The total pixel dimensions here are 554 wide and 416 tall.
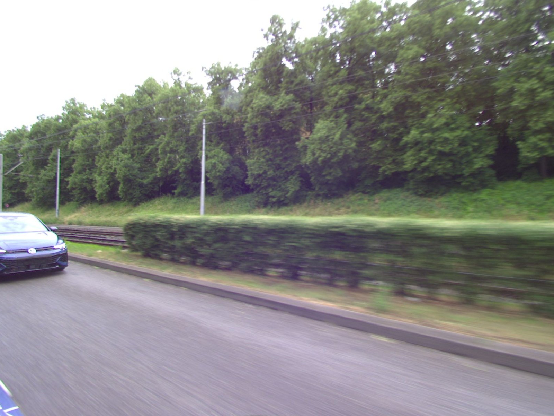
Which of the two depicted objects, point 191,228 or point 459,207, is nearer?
point 191,228

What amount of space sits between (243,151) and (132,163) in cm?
1481

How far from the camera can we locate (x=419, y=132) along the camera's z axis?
1001 inches

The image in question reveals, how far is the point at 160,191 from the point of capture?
48985 millimetres

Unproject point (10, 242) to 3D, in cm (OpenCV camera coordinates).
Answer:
(-640, 80, 792)

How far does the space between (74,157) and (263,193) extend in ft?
115

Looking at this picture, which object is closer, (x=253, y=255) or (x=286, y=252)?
(x=286, y=252)

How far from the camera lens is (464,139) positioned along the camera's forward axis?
82.1ft

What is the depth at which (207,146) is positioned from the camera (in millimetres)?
36751

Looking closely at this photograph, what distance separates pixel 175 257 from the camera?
9.29 metres

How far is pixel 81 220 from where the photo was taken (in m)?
43.9

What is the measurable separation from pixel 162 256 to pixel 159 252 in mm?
247

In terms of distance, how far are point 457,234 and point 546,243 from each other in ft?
3.17

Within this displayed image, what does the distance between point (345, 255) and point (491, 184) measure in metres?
22.6

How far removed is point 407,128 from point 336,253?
23211 millimetres

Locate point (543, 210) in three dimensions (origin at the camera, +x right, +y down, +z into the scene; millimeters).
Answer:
(15480, 176, 21121)

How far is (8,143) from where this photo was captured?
66051 mm

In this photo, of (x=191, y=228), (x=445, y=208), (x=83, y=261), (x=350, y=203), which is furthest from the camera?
(x=350, y=203)

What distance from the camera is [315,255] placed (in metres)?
6.54

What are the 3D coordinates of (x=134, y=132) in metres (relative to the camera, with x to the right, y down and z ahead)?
(-18.89, -9.67, 44.70)

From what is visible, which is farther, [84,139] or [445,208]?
[84,139]

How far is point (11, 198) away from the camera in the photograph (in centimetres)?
6542

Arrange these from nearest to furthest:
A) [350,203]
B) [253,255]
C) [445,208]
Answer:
[253,255], [445,208], [350,203]
